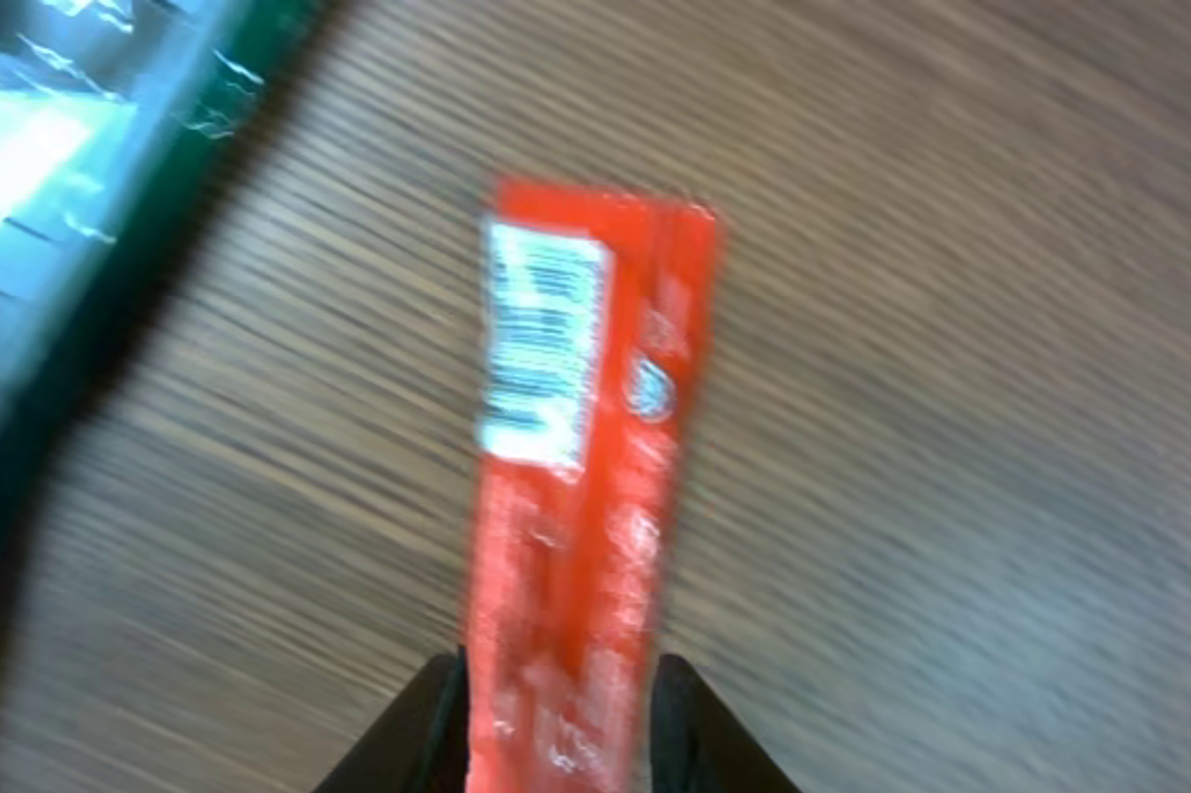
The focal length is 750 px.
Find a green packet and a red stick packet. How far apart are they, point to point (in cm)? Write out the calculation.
Green packet: pixel (35, 123), depth ≈ 9.5 cm
Red stick packet: pixel (600, 269), depth ≈ 11.0 cm
Difference across the image ≈ 7.5 cm
Depth difference = 11.0 - 9.5 = 1.5 cm
Straight-line distance = sqrt(difference across the image^2 + depth difference^2) = sqrt(7.5^2 + 1.5^2) = 7.6 cm
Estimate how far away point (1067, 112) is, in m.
0.112
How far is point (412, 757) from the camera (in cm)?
6.6
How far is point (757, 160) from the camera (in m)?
0.113
